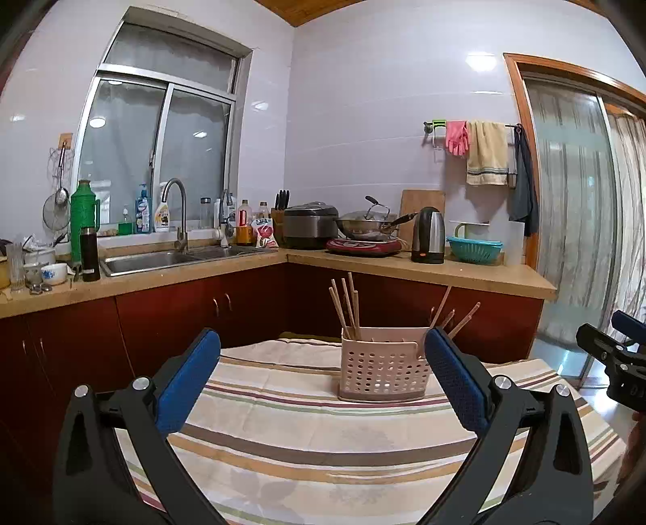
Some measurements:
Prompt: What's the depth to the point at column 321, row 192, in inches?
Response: 67 in

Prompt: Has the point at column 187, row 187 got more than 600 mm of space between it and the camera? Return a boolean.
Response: true

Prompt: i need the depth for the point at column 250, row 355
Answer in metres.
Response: 0.62 m

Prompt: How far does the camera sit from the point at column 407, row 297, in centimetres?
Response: 86 cm

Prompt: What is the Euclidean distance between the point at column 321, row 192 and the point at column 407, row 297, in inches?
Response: 43 in

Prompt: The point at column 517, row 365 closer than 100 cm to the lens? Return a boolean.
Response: true

